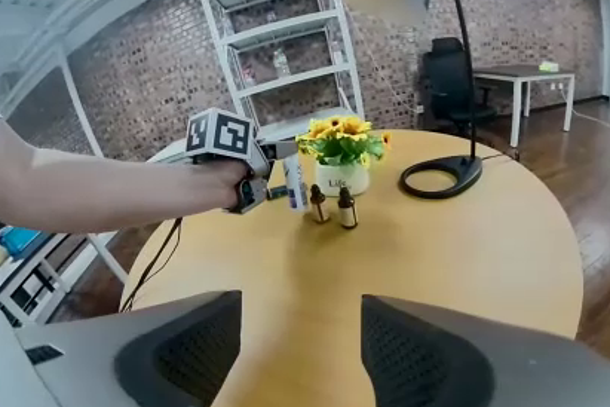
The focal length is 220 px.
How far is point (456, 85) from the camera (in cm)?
193.0
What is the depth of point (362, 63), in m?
2.197
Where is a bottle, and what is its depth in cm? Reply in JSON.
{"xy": [348, 205], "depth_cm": 38.7}
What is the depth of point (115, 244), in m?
2.267
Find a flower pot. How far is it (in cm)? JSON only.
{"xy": [331, 177], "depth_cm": 49.5}
